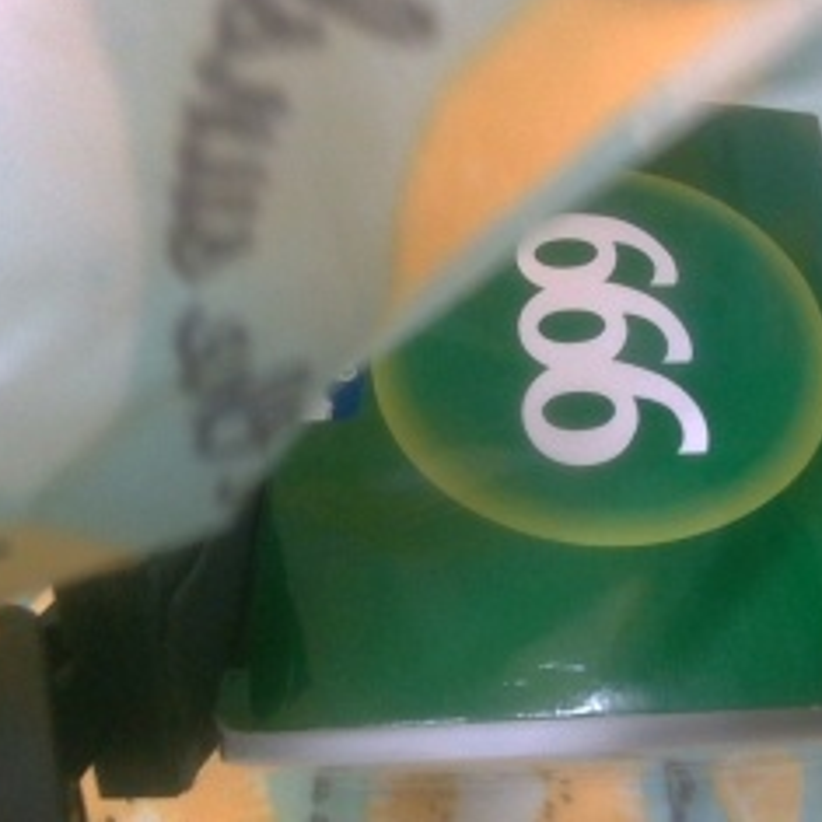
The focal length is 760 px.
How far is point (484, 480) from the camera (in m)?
0.078
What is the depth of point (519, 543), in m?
0.076
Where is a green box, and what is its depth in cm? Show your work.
Pixel: (617, 508)
Opposite edges: (551, 218), (614, 753)
Size in pixels = sqrt((614 - 551)^2 + (753 - 218)^2) = 539 px
Real size ≈ 5.9 cm
Distance = focal length * real size / size in pixels = 760 * 5.9 / 539 = 8.3 cm
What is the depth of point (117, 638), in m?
0.062
